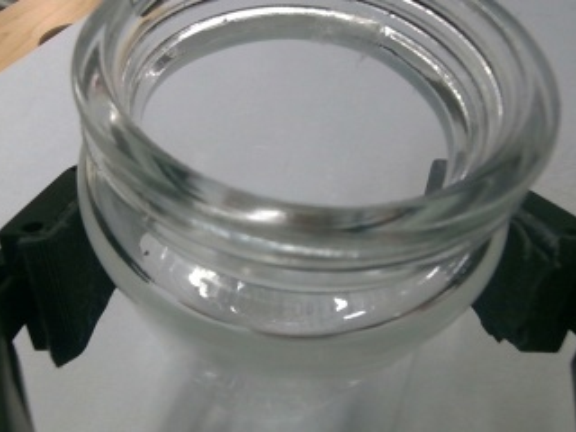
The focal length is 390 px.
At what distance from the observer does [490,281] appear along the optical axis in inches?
3.57

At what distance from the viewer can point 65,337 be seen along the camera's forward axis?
75mm

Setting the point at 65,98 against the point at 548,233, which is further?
the point at 65,98

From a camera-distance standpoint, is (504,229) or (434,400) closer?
(504,229)

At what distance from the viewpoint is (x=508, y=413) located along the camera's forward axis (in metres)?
0.159

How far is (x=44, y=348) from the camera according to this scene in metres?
0.077

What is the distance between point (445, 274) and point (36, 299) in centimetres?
8.0

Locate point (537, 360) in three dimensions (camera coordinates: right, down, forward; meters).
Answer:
(0.104, 0.061, 0.172)

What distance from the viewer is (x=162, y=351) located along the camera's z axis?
0.516 ft

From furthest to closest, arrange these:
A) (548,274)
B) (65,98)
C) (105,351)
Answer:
(65,98) → (105,351) → (548,274)

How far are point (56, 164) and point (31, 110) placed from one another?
2.16 inches

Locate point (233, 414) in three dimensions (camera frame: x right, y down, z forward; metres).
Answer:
(-0.021, 0.075, 0.144)

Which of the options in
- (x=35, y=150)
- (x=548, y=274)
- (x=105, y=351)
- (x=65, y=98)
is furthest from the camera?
(x=65, y=98)

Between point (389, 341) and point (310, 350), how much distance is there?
0.050ft

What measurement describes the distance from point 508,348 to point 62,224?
0.180 metres

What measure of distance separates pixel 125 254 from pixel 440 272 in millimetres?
62

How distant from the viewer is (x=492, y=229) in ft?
0.269

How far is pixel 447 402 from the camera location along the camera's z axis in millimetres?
159

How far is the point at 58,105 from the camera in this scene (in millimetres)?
237

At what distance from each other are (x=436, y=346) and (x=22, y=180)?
0.732ft

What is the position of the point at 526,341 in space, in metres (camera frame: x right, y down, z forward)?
(0.048, 0.025, 0.083)

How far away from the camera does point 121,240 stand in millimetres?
75
